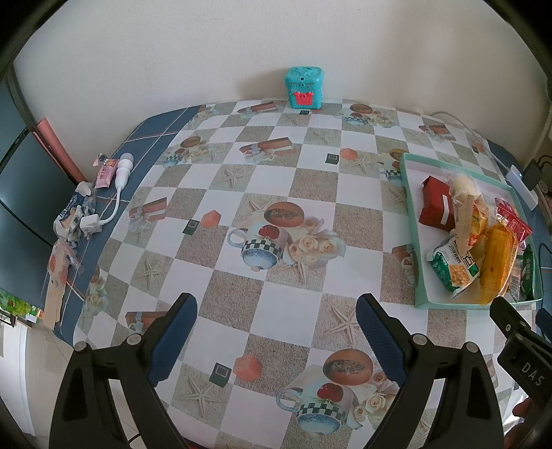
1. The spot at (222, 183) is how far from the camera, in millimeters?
325
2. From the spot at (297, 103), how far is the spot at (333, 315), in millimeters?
428
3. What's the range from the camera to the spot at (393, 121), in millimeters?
362
